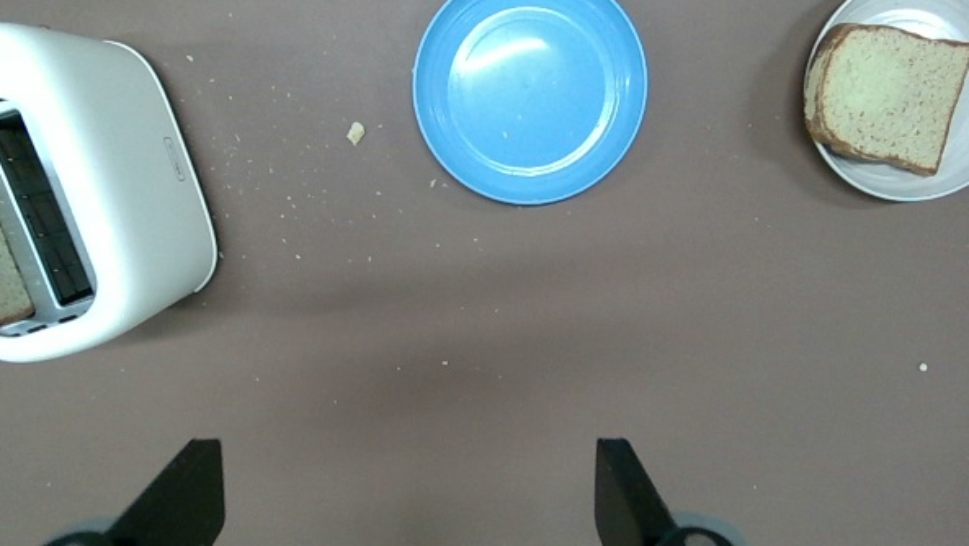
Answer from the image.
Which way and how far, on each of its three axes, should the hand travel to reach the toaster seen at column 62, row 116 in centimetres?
23.8 to the left / 10.3 up / 24.7 forward
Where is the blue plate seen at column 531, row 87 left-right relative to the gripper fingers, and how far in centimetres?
7.9 to the right
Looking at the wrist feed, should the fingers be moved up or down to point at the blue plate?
up
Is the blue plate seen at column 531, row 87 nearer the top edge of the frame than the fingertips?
yes
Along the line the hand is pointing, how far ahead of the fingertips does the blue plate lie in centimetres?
39.5
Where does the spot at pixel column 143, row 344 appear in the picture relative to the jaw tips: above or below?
above
